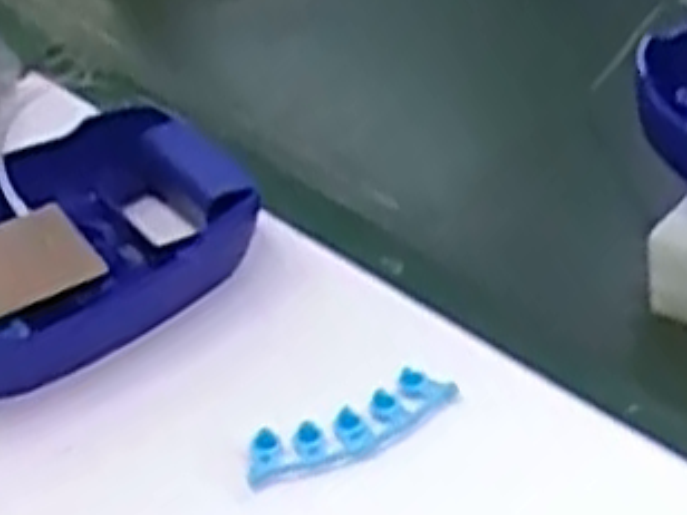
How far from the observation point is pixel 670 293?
62.4cm

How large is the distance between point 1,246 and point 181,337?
11.9cm

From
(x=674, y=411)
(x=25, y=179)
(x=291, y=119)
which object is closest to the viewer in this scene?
(x=674, y=411)

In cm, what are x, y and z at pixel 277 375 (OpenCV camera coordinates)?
(-3.2, 5.8, 69.1)

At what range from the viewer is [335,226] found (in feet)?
2.21

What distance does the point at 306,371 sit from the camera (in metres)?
0.69

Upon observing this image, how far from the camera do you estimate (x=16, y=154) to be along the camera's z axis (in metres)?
0.76

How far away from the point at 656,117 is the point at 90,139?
32.5cm

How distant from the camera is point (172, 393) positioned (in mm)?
674

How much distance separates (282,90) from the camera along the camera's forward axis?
3.736ft

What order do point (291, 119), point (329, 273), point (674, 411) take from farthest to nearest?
1. point (291, 119)
2. point (329, 273)
3. point (674, 411)

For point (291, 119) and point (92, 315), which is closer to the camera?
point (92, 315)

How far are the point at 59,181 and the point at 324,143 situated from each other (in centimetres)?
45.2

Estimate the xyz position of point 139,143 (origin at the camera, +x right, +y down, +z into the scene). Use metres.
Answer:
(-0.113, -0.063, 0.792)

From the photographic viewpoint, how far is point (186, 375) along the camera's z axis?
66.4 centimetres

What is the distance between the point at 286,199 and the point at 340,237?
0.03 metres

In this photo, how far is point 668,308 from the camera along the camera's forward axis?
2.059 feet

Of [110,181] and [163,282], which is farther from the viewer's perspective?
[110,181]

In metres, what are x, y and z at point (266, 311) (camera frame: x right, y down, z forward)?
(-0.037, 0.026, 0.689)

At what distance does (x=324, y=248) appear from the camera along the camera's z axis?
0.69 metres

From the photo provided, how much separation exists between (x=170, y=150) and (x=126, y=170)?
0.090ft

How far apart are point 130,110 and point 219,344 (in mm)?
184
